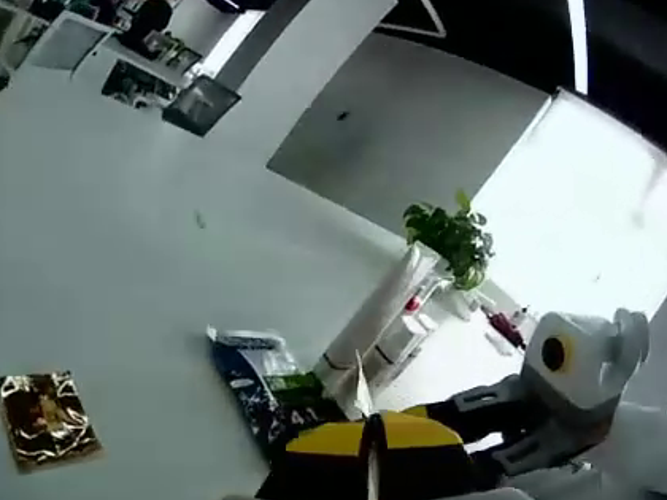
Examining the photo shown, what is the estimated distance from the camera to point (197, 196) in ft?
1.917

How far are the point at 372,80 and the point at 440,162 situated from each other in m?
1.381

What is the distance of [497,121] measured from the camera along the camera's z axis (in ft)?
8.561

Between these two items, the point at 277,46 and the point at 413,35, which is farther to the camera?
the point at 413,35

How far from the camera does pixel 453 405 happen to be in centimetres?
20.9

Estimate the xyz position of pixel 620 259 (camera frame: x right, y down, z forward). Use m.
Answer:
(2.157, 0.054, 1.852)

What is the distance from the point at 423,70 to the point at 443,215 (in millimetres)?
2744

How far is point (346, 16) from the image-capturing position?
257.8 centimetres

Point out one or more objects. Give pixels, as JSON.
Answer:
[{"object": "white table", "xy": [62, 243]}, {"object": "thin white sachet", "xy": [358, 391]}]

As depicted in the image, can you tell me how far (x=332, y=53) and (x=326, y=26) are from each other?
0.294m

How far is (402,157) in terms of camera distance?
3049 millimetres

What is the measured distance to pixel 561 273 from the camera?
2.133 meters

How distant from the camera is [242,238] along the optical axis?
554 mm

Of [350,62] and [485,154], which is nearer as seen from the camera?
[485,154]

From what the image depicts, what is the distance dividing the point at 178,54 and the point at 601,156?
14.436 feet

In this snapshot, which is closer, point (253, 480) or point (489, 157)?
point (253, 480)

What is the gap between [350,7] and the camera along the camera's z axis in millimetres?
2516

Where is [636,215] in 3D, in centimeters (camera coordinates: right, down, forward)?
(233.8, -30.3, 180.8)
